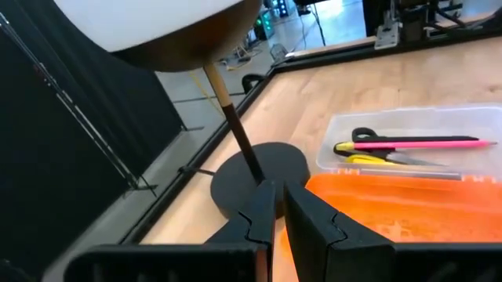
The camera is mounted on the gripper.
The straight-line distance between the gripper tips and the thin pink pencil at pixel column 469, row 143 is 13 in.
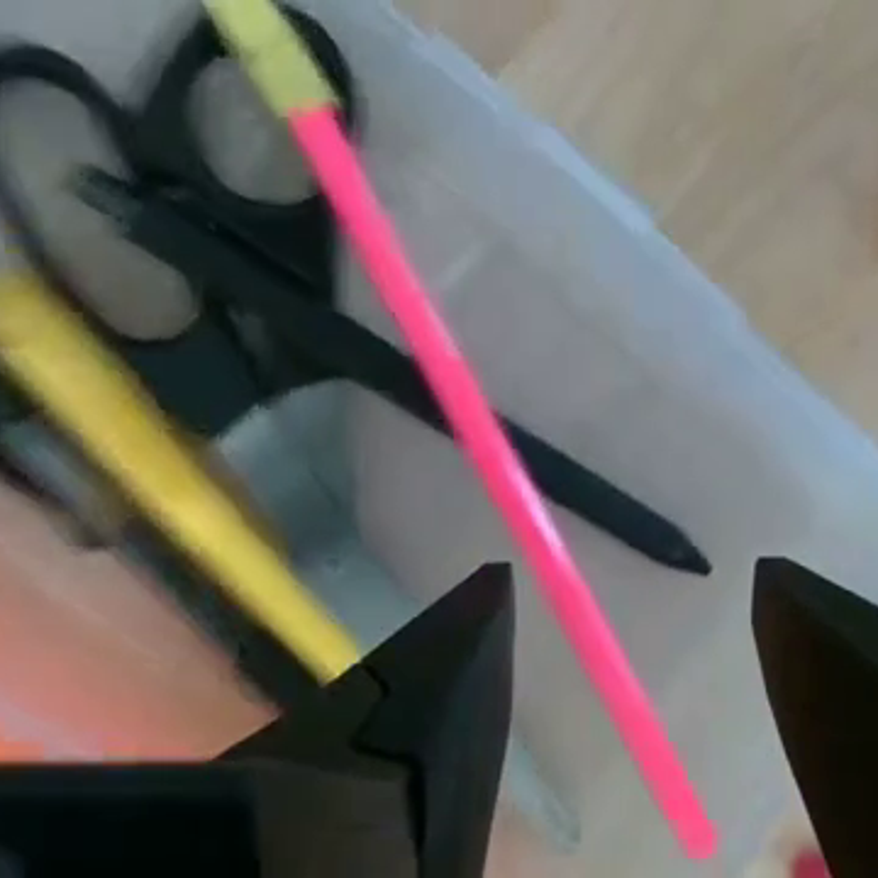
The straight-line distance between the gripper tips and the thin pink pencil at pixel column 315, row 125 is 4 in.
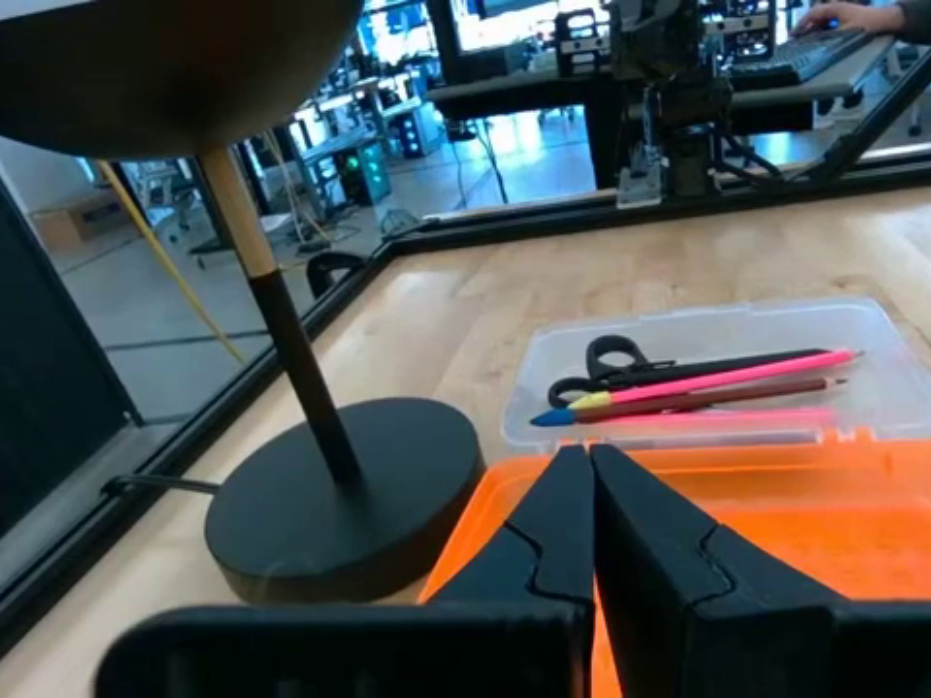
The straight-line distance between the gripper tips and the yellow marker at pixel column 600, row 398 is 10 in.
